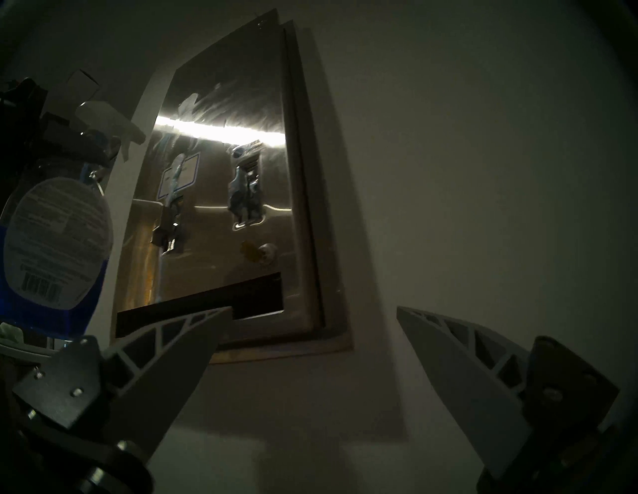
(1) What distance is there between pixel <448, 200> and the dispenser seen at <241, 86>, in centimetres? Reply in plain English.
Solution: Just about 35.0 cm.
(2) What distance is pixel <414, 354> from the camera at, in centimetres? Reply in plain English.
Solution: Somewhere near 19.9 cm.
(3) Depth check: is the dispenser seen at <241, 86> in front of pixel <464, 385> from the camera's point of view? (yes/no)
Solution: No
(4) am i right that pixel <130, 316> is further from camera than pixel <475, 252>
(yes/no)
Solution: Yes
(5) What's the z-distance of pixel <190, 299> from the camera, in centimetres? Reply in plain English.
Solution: It's about 24.9 cm away.
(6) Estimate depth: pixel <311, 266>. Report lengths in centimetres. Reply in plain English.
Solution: It's roughly 23.5 cm from the lens.
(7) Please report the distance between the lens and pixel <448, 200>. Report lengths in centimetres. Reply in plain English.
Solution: About 23.4 cm from the camera.
